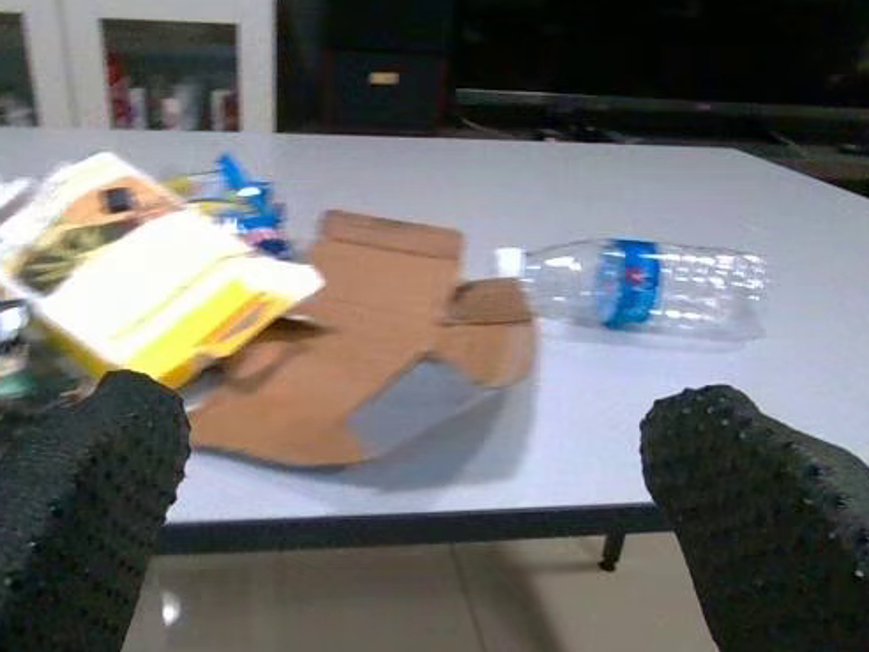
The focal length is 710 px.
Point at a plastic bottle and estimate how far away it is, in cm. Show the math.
Pixel: (620, 285)
Edge pixels: (498, 273), (760, 297)
Apparent size = √((760 - 498)² + (297 - 273)²) = 263 px
Physical size ≈ 16.9 cm
Depth = focal length · physical size / apparent size = 710 · 16.9 / 263 = 45.6 cm
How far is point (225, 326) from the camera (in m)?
0.36
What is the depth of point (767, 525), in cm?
7.6
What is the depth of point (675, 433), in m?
0.10
